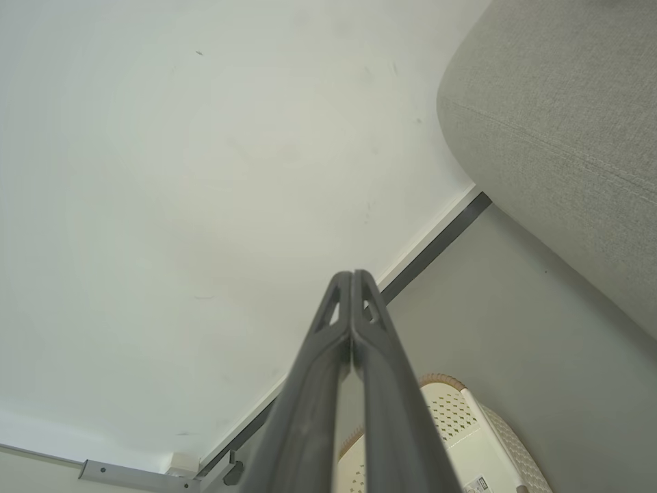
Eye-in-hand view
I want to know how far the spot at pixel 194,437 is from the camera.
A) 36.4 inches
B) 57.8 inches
A)
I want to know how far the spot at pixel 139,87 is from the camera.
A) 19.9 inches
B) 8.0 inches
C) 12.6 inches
A)
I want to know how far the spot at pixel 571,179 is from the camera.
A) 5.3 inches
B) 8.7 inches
B)
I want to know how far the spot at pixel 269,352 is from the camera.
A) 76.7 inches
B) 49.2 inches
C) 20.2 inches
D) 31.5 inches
D)
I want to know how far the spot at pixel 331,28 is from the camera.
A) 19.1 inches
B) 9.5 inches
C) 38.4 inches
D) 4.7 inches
A)
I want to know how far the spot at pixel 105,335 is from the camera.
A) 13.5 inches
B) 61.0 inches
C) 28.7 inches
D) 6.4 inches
C)
